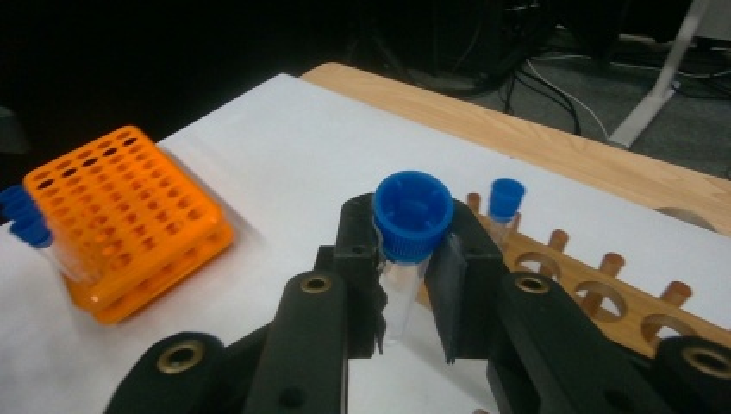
I wonder if the spot at (54, 354) is further away from the camera than the spot at (93, 156). Answer in JSON. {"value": false}
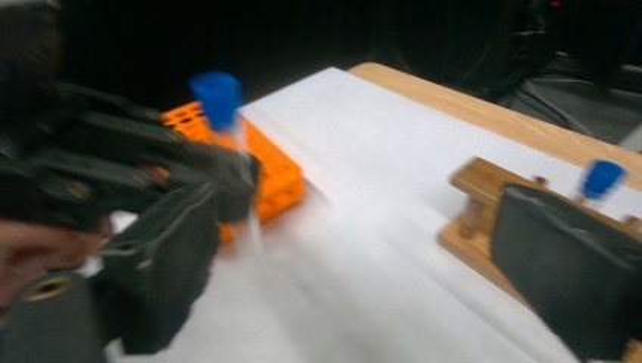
I wonder if the spot at (512, 136) is further away from the camera than the spot at (262, 102). Answer in JSON. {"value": false}
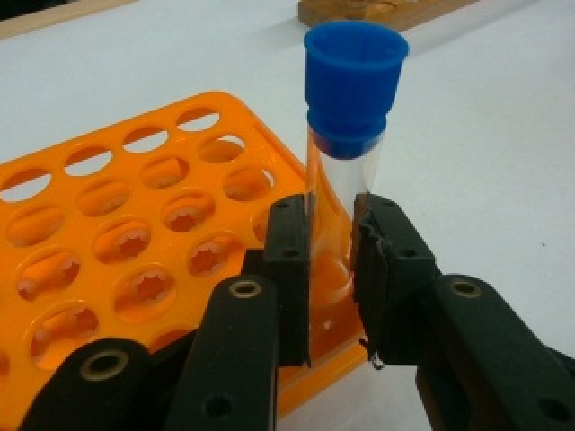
I wonder if the spot at (424, 309) is further away from the camera than the spot at (541, 202). Answer in JSON. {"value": false}
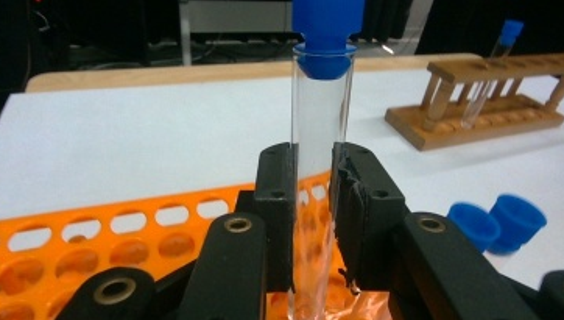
I wonder if the spot at (44, 67) is further away from the camera than the spot at (229, 248). Answer in JSON. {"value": true}
